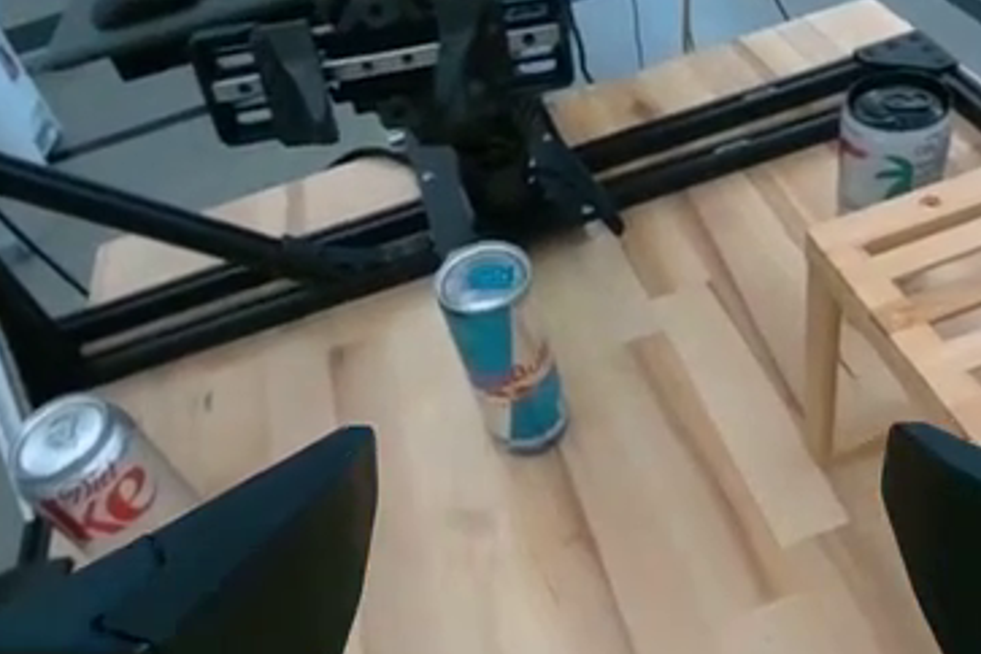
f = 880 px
fingertips to the silver can seen at (x=98, y=479) along approach axis: 11.7 in
forward fingertip travel left to the blue canned beverage seen at (x=485, y=277): 13.6 in
the blue canned beverage seen at (x=485, y=277) left/right from fingers: 2.0 in to the left
the silver can seen at (x=98, y=479) alignment move from the gripper's centerline: 9.9 in to the left, 7.4 in down
